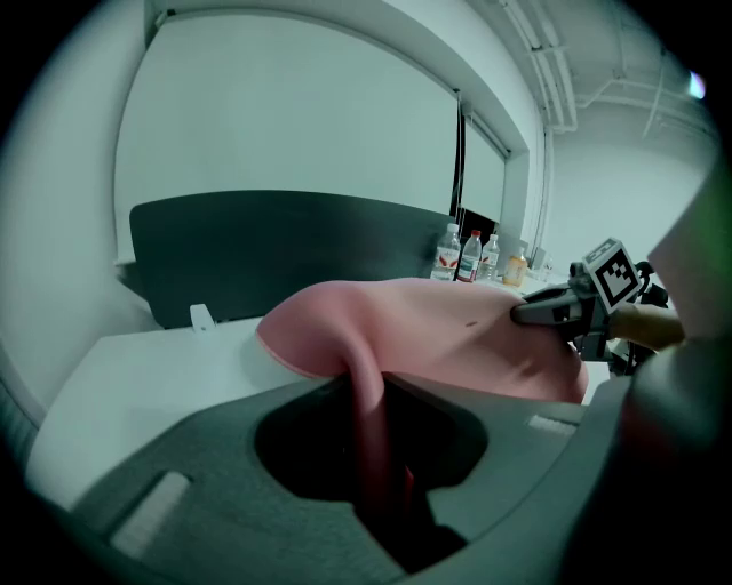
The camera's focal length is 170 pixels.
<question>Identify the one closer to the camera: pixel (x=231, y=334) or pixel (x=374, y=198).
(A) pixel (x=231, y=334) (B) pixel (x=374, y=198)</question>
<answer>A</answer>
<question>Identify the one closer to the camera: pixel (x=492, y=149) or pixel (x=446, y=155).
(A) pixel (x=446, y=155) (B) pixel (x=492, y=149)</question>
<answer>A</answer>
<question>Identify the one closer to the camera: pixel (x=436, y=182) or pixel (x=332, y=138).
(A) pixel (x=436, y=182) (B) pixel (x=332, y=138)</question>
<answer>B</answer>
